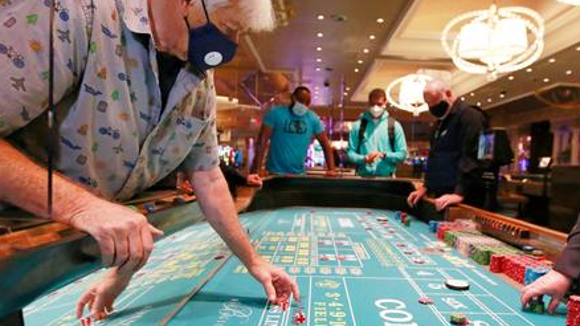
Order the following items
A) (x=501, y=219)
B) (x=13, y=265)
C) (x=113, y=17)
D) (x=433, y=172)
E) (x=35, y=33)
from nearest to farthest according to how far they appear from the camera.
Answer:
1. (x=13, y=265)
2. (x=35, y=33)
3. (x=113, y=17)
4. (x=501, y=219)
5. (x=433, y=172)

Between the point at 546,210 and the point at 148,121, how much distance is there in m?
8.38

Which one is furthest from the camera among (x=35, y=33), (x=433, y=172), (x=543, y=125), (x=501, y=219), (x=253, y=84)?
(x=253, y=84)

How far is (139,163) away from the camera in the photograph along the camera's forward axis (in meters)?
1.28

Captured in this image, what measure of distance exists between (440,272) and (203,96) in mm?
1032

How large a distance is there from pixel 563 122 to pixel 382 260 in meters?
14.4

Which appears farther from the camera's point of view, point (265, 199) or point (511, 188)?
point (511, 188)

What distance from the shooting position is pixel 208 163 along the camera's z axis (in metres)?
1.51

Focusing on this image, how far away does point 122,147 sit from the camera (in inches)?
47.4

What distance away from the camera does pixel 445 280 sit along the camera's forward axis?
1.42m

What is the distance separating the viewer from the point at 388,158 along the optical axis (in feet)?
15.9

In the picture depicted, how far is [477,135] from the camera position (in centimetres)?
291

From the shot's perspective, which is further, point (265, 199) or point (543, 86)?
point (543, 86)

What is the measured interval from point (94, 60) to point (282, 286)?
76 centimetres

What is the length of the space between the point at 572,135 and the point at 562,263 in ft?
47.3

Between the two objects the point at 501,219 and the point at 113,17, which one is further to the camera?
the point at 501,219

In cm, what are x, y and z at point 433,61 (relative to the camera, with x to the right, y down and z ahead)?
(331, -232, 955)

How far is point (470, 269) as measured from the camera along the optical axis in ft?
5.14

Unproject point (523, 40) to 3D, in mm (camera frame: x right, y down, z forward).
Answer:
(3379, -1769, 5889)

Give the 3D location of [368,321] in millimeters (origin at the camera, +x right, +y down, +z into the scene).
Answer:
(198, 393, 1062)

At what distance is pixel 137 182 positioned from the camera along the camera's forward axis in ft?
4.38

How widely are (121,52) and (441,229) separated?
5.67 ft

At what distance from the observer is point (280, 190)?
3.75m
